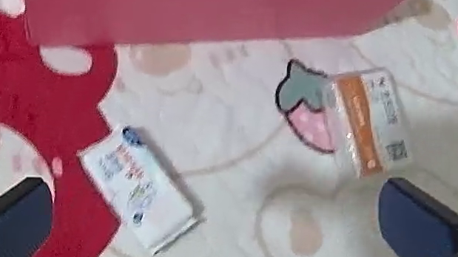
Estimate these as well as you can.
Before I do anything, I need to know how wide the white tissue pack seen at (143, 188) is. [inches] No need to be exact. 2
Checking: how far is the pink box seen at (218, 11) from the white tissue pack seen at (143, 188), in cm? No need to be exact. 13
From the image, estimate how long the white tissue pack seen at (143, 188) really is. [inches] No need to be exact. 3
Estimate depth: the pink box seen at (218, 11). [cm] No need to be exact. 38
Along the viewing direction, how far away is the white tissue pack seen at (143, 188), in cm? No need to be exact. 37
